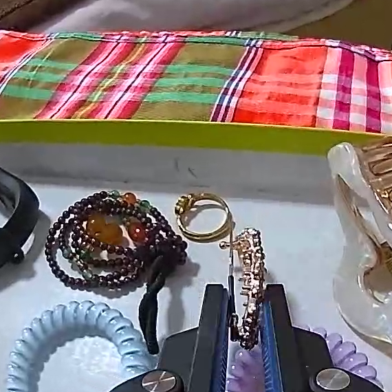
What distance is the gold rhinestone hair clip near (247, 274) from the camera at (meters)?
=> 0.127 m
Kindly provide the distance between pixel (266, 324) and pixel (221, 347). (in meters)
=> 0.014 m
What's the camera depth reading for pixel (266, 324) (meters)?
=> 0.100 m
Which of the two, pixel (230, 228) or pixel (313, 391), is further from the camera?
=> Pixel (230, 228)
